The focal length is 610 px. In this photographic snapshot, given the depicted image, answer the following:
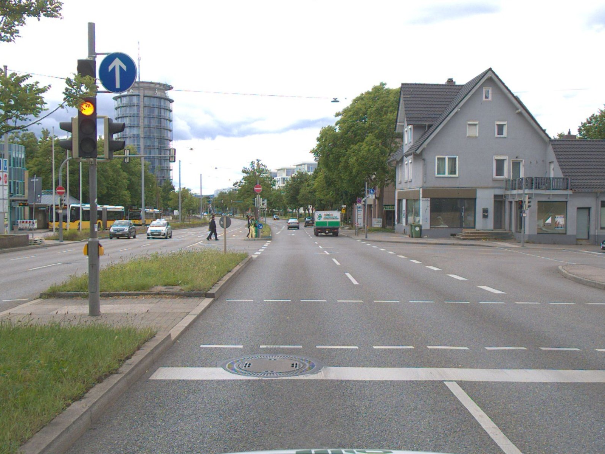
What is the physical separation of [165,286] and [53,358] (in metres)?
6.70

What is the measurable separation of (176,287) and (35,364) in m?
6.87

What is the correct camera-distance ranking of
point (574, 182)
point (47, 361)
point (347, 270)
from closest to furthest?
point (47, 361) < point (347, 270) < point (574, 182)

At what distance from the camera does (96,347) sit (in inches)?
226

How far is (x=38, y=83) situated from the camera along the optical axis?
5.46 metres

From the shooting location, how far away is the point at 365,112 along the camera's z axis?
63.4m

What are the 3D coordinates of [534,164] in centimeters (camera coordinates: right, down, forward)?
(1738, -446, 4554)

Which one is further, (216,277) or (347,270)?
(347,270)

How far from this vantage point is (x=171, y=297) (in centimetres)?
1135

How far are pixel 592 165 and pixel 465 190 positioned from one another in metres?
8.87

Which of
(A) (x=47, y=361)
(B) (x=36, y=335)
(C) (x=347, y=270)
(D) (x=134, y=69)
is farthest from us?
(C) (x=347, y=270)

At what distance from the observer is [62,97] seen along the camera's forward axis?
496 cm

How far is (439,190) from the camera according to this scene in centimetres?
4532

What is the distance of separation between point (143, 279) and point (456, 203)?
36395 millimetres

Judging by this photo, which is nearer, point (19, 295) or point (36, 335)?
point (36, 335)

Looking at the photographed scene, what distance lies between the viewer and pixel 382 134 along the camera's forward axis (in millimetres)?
61018

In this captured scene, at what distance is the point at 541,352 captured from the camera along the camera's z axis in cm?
716

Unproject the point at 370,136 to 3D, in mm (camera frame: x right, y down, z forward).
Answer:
(6714, -8558, 60325)

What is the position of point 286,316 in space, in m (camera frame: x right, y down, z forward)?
(-0.25, 1.35, 9.70)

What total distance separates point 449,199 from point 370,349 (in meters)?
46.7

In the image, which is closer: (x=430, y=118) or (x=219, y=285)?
(x=219, y=285)

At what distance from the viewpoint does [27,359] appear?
17.5 feet

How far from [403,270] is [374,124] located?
1744 inches
